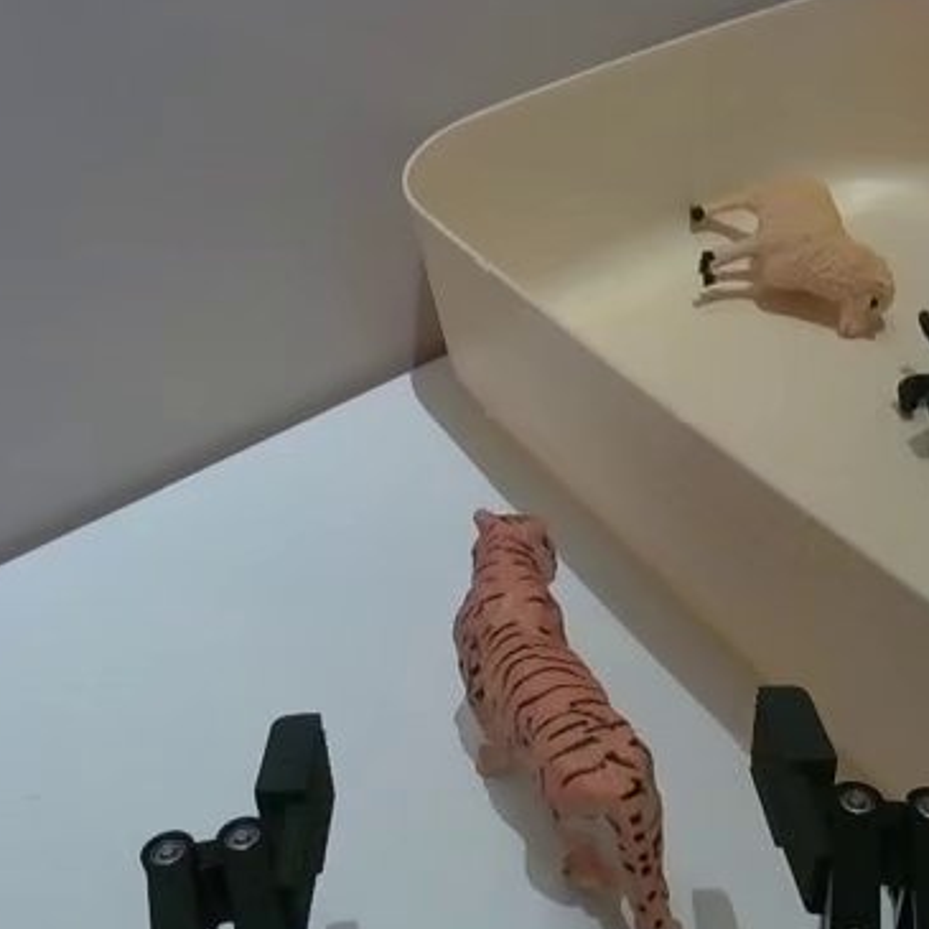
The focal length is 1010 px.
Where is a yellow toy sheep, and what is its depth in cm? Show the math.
Pixel: (797, 250)
Endpoints: (693, 226), (889, 269)
Span in the image = sqrt((889 - 693)^2 + (269 - 226)^2) = 201 px
Actual span: about 7.9 cm
Distance from the camera = focal length * actual span / span in the image = 1010 * 7.9 / 201 = 39.7 cm
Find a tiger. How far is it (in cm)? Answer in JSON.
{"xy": [543, 708], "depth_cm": 21.5}
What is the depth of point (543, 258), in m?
0.38
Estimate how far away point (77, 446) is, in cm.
32.3
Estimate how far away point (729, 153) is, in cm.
39.0
